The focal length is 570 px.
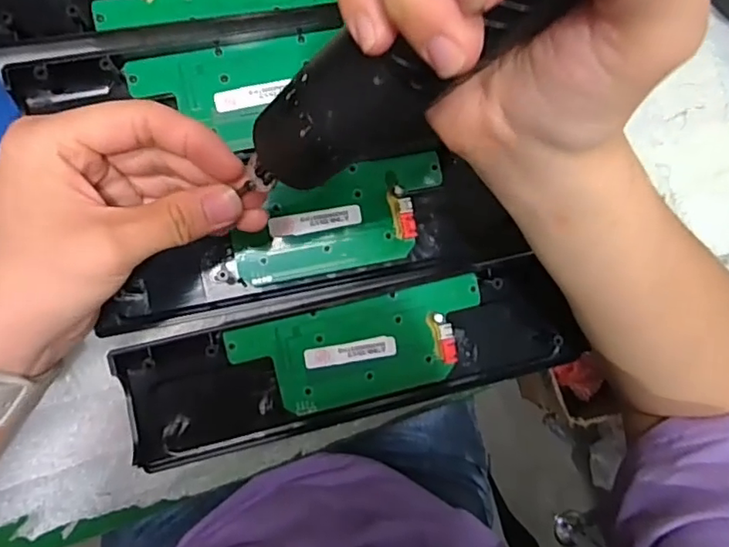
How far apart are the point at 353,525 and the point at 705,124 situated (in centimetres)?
35.6

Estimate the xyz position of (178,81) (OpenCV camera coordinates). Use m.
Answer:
(-0.097, -0.099, 0.295)

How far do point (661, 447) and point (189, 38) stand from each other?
321mm

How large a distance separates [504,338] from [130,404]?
0.20m

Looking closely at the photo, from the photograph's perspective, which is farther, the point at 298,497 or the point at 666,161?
the point at 298,497

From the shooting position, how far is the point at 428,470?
50.8 centimetres

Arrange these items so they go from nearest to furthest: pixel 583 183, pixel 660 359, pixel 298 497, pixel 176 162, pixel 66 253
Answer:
1. pixel 583 183
2. pixel 66 253
3. pixel 176 162
4. pixel 660 359
5. pixel 298 497

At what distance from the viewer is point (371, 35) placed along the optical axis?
0.479 ft

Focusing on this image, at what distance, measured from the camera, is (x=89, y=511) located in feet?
0.98

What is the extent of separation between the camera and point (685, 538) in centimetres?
25.0

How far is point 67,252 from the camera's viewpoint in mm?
205

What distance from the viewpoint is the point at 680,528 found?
0.840 ft

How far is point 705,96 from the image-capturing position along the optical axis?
344 millimetres

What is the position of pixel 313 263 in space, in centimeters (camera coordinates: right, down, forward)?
(-2.8, -0.6, 30.6)

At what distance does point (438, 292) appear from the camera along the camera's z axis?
0.31m

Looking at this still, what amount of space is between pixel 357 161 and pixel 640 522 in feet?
0.76

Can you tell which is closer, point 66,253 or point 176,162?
point 66,253

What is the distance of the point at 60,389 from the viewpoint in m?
0.29

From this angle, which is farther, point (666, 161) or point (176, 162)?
point (666, 161)

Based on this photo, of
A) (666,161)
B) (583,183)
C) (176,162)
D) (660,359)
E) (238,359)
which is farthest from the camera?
(666,161)

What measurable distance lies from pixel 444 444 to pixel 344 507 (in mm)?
126

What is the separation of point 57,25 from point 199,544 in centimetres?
36.1

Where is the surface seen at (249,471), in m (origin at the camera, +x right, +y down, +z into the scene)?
(-0.063, 0.108, 0.312)
